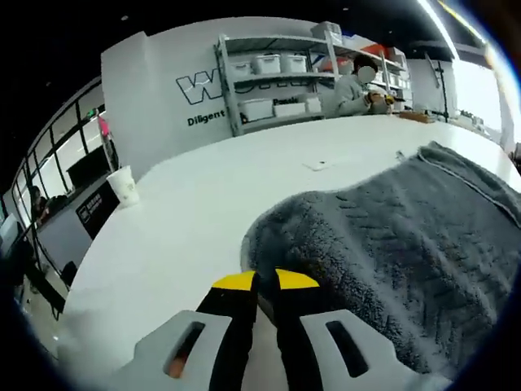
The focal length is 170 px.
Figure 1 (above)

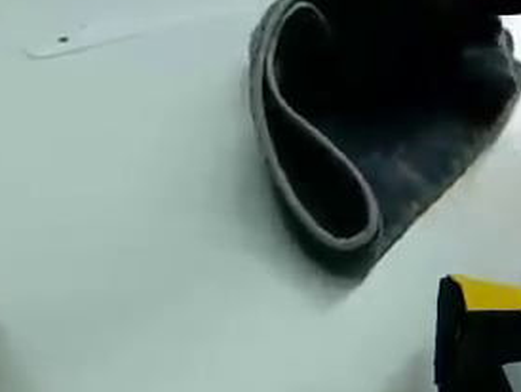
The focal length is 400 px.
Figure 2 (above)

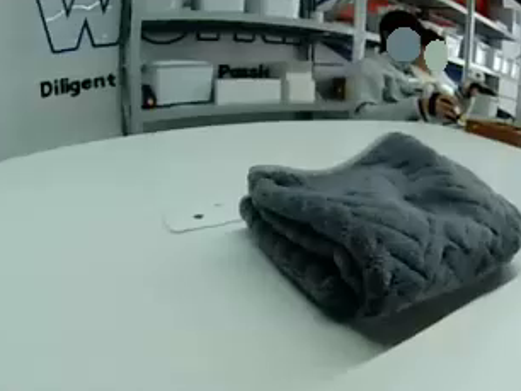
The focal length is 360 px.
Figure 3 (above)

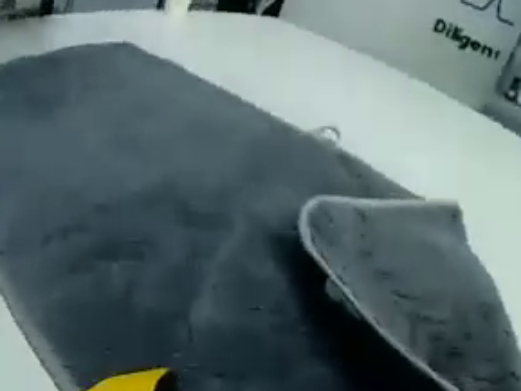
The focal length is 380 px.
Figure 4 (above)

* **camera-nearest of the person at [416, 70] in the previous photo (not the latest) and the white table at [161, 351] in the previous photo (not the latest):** the white table
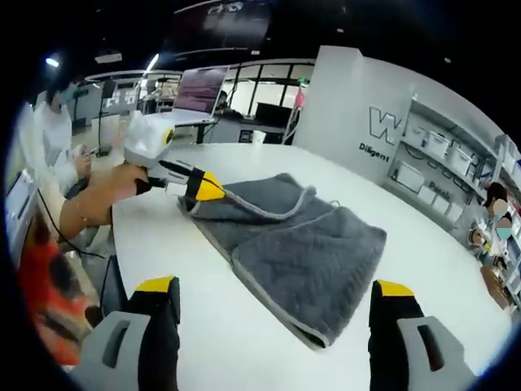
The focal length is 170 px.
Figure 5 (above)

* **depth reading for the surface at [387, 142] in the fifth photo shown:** 2041 mm
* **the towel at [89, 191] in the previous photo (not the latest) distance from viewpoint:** 247 mm
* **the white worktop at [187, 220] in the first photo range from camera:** 218 mm
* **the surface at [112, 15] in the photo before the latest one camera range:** 724 mm
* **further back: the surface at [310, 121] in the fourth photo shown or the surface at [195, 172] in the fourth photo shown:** the surface at [310, 121] in the fourth photo shown
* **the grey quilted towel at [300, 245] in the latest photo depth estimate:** 286 mm
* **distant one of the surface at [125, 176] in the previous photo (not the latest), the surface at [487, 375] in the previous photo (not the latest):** the surface at [125, 176] in the previous photo (not the latest)
